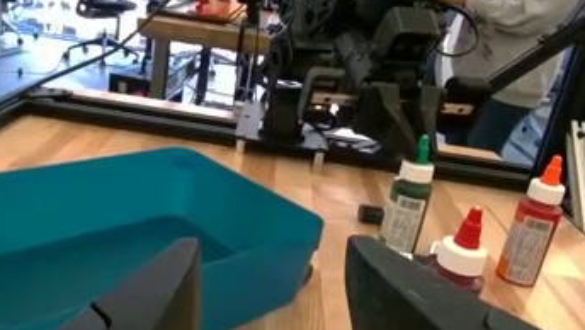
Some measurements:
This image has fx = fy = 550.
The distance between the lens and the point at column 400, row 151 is 50.9 centimeters.
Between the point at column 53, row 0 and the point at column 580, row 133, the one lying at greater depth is the point at column 53, row 0.
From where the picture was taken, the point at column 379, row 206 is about 60.5 centimeters away.
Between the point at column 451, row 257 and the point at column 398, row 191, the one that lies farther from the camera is the point at column 398, row 191.
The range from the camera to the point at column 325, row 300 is 44.1 centimeters.
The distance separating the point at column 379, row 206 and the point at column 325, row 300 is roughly 18.8 centimeters.
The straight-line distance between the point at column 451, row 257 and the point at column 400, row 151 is 17.6 centimeters.
